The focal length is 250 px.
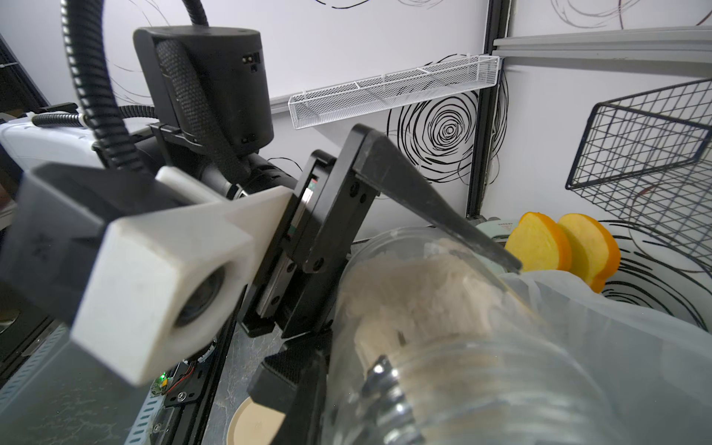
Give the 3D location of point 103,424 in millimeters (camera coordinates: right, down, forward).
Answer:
(-450, 346, 455)

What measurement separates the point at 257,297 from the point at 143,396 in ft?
1.88

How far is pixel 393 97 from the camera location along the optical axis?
1.872 feet

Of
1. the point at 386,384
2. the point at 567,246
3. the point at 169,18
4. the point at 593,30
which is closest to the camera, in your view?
the point at 386,384

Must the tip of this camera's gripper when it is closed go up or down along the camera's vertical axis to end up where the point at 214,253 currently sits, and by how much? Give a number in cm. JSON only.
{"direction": "up", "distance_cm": 4.4}

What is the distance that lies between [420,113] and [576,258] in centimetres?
46.4

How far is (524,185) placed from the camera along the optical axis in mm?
603

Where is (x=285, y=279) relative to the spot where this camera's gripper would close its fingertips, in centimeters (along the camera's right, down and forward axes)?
(-3.4, -2.2, 3.7)

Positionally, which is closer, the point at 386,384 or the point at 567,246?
the point at 386,384

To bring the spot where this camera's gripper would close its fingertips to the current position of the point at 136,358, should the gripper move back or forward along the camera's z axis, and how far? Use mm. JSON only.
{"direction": "back", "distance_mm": 45}

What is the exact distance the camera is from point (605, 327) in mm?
189

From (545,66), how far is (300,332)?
0.64 meters

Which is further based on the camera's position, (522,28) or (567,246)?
(522,28)

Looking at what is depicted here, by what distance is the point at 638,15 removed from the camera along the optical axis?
33.6 cm

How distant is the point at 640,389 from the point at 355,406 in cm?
24.6

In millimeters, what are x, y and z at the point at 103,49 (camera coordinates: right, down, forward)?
(-71, -47, 72)

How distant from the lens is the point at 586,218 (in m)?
0.32

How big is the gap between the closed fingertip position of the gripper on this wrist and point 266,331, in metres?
0.06

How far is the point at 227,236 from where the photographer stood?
0.06 m

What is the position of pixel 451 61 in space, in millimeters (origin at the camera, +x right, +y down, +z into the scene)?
(241, -349, 580)

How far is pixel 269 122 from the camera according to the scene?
18.1 centimetres

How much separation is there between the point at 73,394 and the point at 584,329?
859 millimetres

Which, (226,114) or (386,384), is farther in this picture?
(226,114)

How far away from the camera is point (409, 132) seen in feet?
2.20

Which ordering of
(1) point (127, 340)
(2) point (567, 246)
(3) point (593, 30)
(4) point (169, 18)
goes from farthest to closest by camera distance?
(4) point (169, 18)
(3) point (593, 30)
(2) point (567, 246)
(1) point (127, 340)

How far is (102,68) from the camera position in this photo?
7.2 centimetres

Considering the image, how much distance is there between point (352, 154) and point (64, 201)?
84mm
